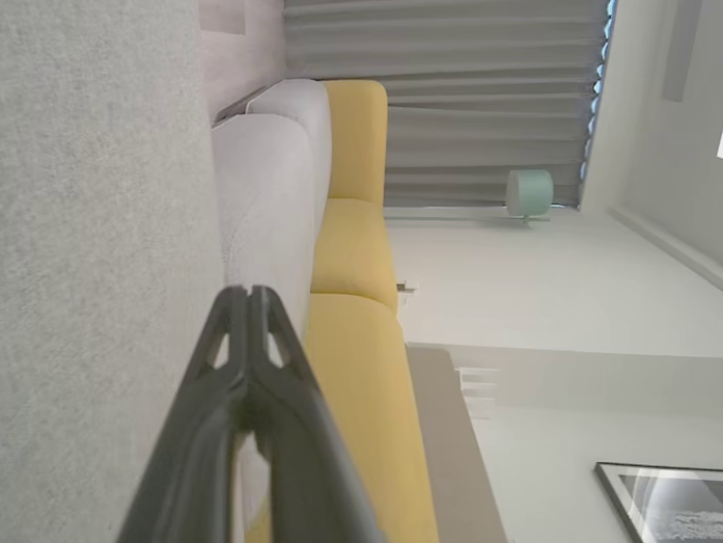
Work out how far the surface at x=469, y=236 is from the camera's viewpoint. I need it in feet.
Answer: I'd estimate 11.1ft.
The surface at x=30, y=155 and the surface at x=546, y=135: which one is nearer to the camera?
Answer: the surface at x=30, y=155
Report the depth value at the surface at x=164, y=163. I need it in feet.
Answer: Estimated at 0.8ft.
Depth reading at the surface at x=426, y=10 in feet?
Answer: The depth is 11.0ft.
What depth does the camera see the surface at x=682, y=305 at in feet?
Answer: About 8.5ft.
How far does the camera sit from the surface at x=372, y=357 in feet?
Answer: I'd say 4.8ft.
